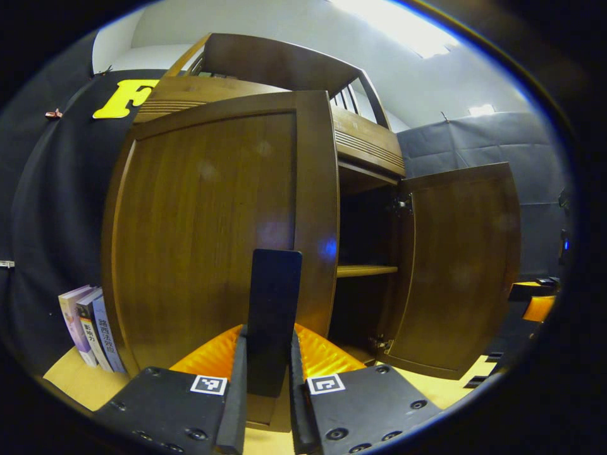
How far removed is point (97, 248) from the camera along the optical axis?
410 millimetres

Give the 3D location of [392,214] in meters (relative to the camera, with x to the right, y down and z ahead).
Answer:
(0.222, -0.036, 0.465)

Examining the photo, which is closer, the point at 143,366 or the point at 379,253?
the point at 143,366

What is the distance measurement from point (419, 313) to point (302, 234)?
1.306 feet

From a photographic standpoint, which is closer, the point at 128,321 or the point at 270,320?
the point at 270,320

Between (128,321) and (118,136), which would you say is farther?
(118,136)

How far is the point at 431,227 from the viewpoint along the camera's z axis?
1.228 feet

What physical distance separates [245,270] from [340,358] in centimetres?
10.3

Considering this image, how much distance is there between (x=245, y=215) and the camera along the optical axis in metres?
0.16

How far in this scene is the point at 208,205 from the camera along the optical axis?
16.0 centimetres

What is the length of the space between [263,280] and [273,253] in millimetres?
19

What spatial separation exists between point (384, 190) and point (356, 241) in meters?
0.19

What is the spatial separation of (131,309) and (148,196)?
0.15 m

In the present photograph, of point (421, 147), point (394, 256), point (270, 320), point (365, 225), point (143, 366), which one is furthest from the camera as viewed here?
point (421, 147)

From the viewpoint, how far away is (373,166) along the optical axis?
1.316 feet

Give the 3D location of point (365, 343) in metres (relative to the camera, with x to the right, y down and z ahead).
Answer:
(0.197, 0.369, 0.475)

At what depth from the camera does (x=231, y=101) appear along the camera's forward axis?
0.17 metres

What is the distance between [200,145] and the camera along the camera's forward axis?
0.17m

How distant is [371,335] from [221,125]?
60.6 cm

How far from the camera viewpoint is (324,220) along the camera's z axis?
0.499 ft

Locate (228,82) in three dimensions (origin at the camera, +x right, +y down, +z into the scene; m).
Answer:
(-0.122, -0.315, 0.270)

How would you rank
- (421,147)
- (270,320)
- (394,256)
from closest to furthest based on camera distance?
(270,320) < (394,256) < (421,147)

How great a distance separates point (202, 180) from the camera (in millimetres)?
164
